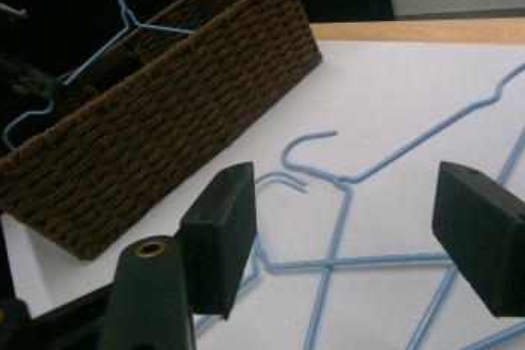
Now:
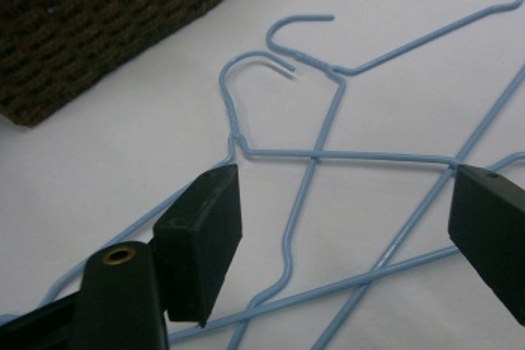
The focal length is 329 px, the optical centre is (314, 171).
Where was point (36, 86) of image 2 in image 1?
[97, 226]
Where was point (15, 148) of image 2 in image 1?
[78, 281]
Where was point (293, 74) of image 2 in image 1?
[305, 188]
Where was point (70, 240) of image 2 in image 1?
out of view
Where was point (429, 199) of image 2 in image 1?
[439, 298]
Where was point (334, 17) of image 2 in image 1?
[337, 132]
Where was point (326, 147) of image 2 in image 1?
[338, 254]
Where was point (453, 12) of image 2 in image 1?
[440, 113]
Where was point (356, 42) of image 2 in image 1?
[358, 152]
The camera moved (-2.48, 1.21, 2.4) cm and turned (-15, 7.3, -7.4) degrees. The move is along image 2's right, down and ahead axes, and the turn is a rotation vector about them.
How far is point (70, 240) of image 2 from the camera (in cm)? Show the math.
In image 1: out of view, so can't triangulate
Estimated depth ≈ 21.5 cm
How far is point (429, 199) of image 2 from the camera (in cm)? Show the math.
In image 1: (439, 298)
Lens distortion: small
With the camera's turn undone = (439, 298) rotated by (15, -7.3, 7.4) degrees = (376, 214)
Disparity in x = 376 - 429 = -53 px
Pixels from centre = 376 - 314 = 62 px
Depth = (focal length · move right - pixels from centre · move ahead) / disparity = (329 · (-2.48) - 62 · 2.4) / (-53) = (-815.92 - 148.8) / (-53) = -964.72 / (-53) = 18.2 cm
